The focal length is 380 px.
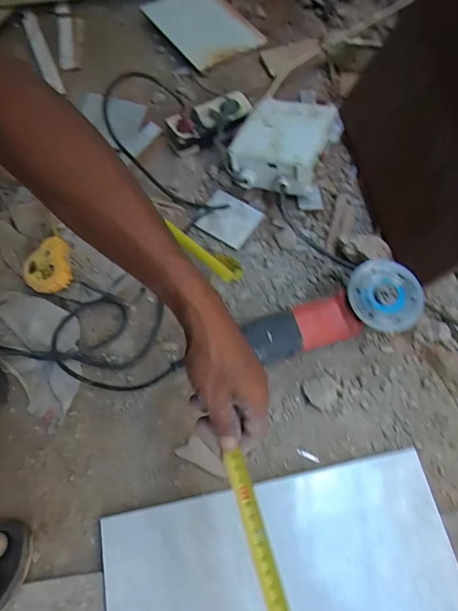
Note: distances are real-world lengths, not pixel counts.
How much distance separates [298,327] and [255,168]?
0.273 m

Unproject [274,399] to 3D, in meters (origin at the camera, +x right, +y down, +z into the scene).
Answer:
(0.064, 0.133, 0.535)

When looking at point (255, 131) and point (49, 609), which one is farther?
point (255, 131)

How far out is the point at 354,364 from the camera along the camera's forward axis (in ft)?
1.820

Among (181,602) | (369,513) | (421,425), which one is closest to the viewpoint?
(181,602)

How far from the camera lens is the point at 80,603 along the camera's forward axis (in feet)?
1.378

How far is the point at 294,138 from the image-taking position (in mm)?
610

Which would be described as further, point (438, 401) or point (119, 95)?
point (119, 95)

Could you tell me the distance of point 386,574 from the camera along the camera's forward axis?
43.6 centimetres

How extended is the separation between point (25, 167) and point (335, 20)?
881 mm

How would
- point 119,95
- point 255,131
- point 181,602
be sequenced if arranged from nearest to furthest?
point 181,602
point 255,131
point 119,95

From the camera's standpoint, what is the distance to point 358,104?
725 mm

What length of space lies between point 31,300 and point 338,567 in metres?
0.527

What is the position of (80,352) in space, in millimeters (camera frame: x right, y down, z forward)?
(-213, 67, 545)

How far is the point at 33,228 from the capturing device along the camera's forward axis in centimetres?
61.6

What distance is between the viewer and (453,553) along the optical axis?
1.463 feet

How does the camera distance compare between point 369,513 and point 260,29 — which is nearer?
point 369,513

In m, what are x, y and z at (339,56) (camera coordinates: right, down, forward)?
(0.221, -0.495, 0.772)

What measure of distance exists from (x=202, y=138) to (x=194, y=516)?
1.906 ft

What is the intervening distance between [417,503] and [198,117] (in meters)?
0.681

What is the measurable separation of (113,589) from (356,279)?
1.547 feet

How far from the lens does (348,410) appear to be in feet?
1.717

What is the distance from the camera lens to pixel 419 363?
1.832 ft
